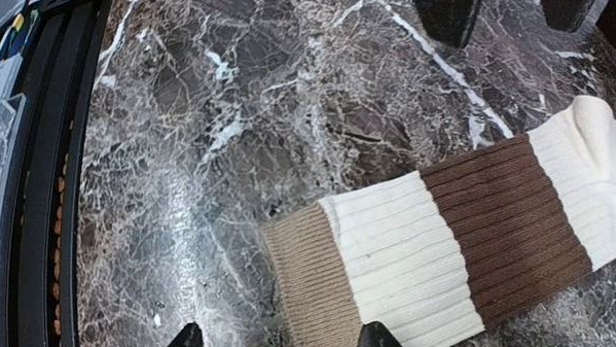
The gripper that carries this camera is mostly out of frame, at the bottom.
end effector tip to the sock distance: 72 millimeters
